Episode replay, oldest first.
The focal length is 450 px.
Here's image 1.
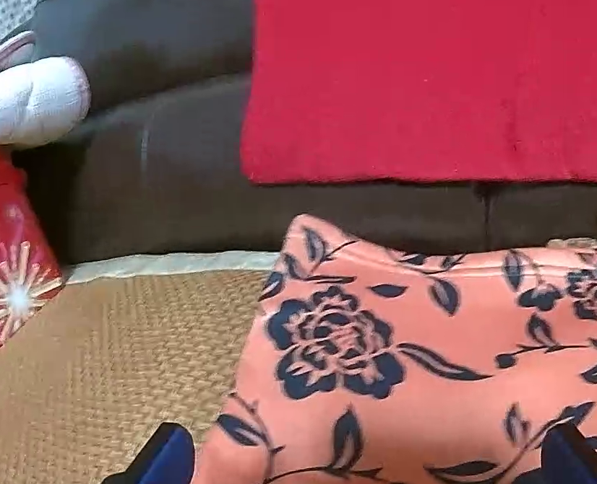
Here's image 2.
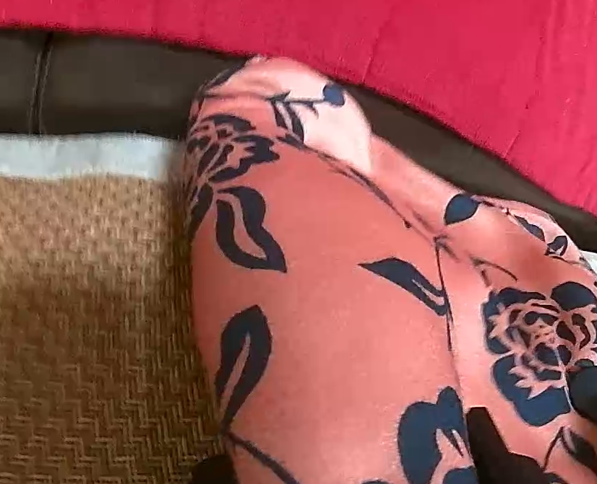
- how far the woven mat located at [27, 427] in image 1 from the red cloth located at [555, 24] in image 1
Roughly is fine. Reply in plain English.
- Around 0.53 meters.
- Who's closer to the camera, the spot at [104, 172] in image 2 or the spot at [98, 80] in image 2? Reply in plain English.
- It looks like the spot at [104, 172] in image 2 is nearer.
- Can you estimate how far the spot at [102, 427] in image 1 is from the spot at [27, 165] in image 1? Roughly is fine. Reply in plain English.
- My estimate is 0.39 meters.
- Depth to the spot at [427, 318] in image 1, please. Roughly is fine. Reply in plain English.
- It's roughly 0.24 meters from the lens.
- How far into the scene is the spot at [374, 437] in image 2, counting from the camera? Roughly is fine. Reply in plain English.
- I'd say 0.08 meters.
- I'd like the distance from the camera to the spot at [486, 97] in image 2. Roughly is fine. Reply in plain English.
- 0.32 meters from the camera.
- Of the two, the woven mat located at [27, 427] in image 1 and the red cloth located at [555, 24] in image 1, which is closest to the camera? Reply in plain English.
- I'd say the woven mat.
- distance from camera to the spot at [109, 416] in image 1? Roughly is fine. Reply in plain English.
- It's roughly 0.25 meters from the lens.
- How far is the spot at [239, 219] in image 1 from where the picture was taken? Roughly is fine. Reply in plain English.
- I'd estimate 0.43 meters.
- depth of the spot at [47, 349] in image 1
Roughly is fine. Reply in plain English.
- Looks like 0.35 meters.
